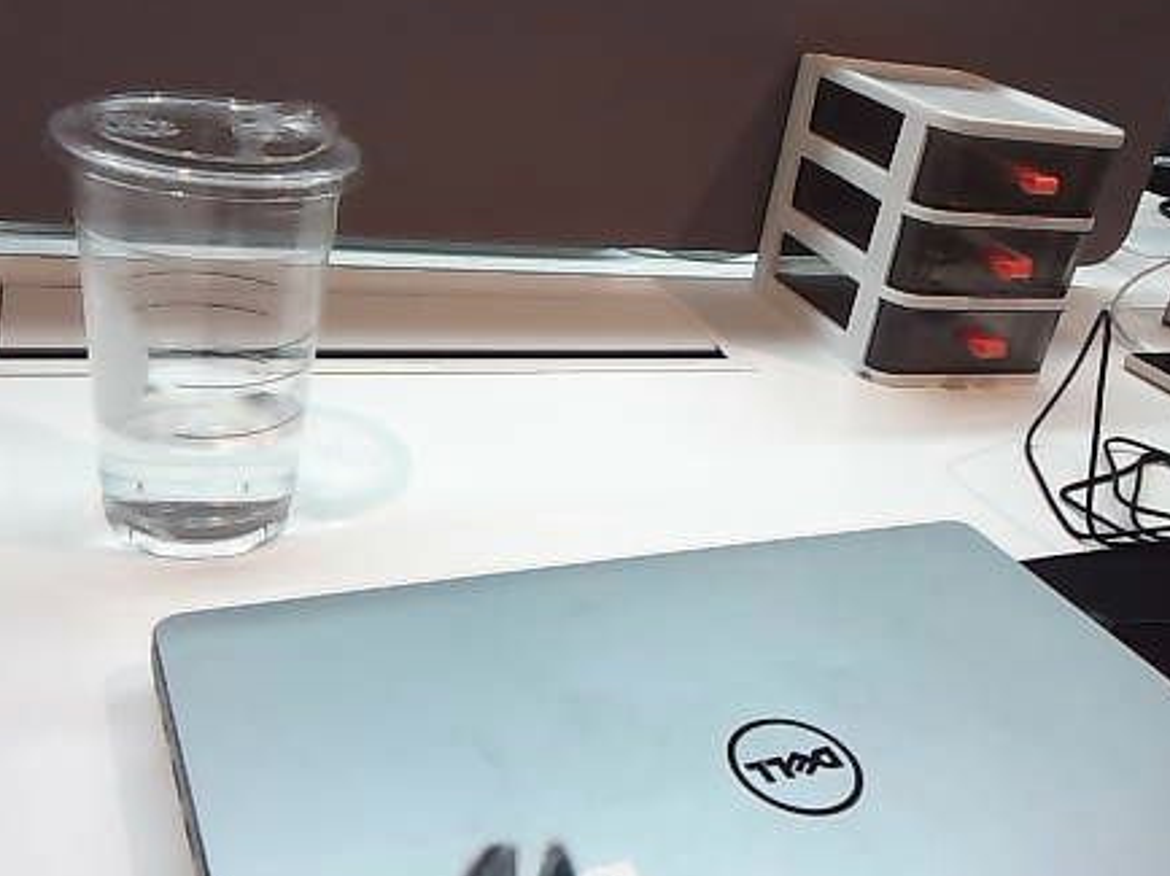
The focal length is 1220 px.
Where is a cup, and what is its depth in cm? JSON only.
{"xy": [206, 198], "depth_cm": 37.1}
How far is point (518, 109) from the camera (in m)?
0.72
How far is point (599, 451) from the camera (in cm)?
57.0
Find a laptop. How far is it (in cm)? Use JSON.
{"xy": [912, 812], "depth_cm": 34.7}
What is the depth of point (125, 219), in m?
0.37
